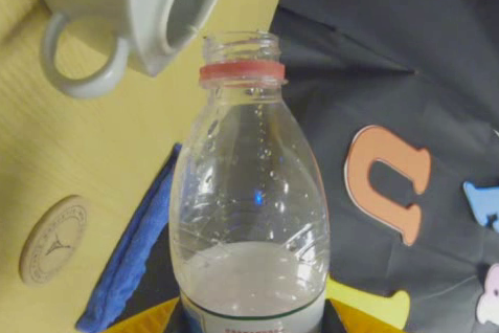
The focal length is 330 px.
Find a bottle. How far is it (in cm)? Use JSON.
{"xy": [250, 248], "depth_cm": 9.8}
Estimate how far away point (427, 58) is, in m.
0.967
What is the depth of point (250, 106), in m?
0.107
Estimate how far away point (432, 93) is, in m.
1.030
